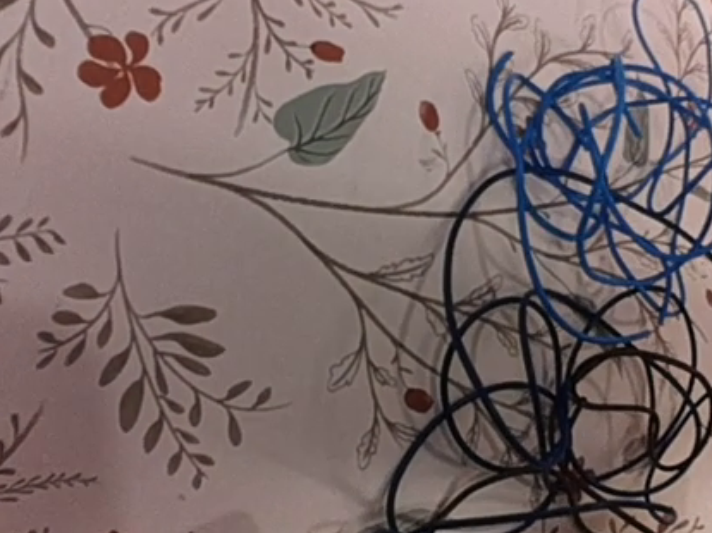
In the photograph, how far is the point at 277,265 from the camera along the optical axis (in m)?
0.129

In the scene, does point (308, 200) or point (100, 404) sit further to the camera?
point (308, 200)

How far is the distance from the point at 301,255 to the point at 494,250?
5.3cm

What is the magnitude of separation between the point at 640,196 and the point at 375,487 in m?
0.125

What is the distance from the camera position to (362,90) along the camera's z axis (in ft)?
0.457

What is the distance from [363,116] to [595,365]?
0.321ft

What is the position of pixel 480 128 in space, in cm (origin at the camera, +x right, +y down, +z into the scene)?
(3.3, -3.7, 15.2)

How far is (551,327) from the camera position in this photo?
0.512 feet

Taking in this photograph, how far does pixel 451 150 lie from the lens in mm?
148

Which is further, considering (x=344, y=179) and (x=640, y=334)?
(x=640, y=334)

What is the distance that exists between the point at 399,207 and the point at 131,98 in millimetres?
68

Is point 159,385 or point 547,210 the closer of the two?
point 159,385

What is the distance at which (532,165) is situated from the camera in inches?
6.02

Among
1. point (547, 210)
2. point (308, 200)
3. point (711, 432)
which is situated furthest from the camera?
point (711, 432)

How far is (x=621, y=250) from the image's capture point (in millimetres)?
171

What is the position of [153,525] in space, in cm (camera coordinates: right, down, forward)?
(-4.5, 5.5, 11.4)

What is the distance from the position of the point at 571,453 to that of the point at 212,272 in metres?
0.112

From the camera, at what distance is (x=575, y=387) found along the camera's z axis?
0.157m

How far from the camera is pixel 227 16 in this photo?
0.127 m

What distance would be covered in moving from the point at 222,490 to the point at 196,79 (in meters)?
0.090

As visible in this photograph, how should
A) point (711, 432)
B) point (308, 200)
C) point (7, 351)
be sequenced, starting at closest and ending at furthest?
point (7, 351) → point (308, 200) → point (711, 432)

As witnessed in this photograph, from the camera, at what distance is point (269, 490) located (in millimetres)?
124

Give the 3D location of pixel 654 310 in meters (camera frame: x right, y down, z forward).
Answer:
(0.099, 0.015, 0.176)
